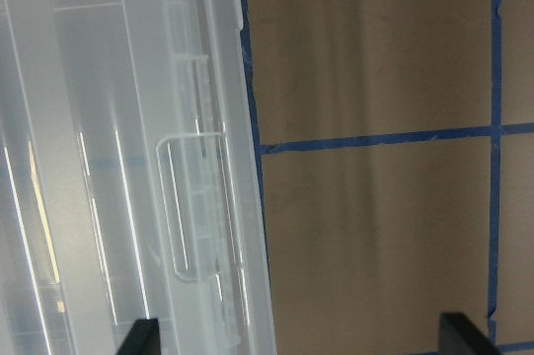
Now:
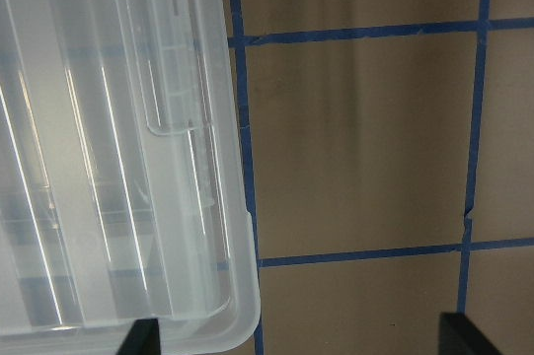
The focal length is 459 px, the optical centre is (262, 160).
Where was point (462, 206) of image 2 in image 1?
[485, 308]
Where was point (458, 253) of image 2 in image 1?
out of view
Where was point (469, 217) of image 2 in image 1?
[493, 319]
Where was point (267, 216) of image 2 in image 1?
[285, 322]
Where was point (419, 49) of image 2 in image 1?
[434, 154]
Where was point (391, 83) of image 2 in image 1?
[407, 187]
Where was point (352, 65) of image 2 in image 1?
[368, 171]
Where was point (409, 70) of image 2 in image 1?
[425, 174]
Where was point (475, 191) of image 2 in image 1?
[497, 293]
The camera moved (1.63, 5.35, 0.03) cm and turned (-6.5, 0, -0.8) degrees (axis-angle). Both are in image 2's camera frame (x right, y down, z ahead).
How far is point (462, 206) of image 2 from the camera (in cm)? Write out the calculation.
Same point in image 1: (485, 308)
Lens distortion: small
Corrected for the turn = (485, 308) rotated by (6.5, 0, 0.8) degrees = (477, 255)
Shift in y = 255 - 206 = 49 px
Pixels from centre = 255 - 160 = 95 px
Depth = (focal length × move down - pixels from centre × move ahead) / shift = (459 × 5.35 - 95 × 0.03) / 49 = (2455.65 - 2.85) / 49 = 2452.8 / 49 = 50.1 cm
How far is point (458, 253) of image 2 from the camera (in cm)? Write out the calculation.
Same point in image 1: out of view, so can't triangulate
Depth by eye ≈ 51.2 cm
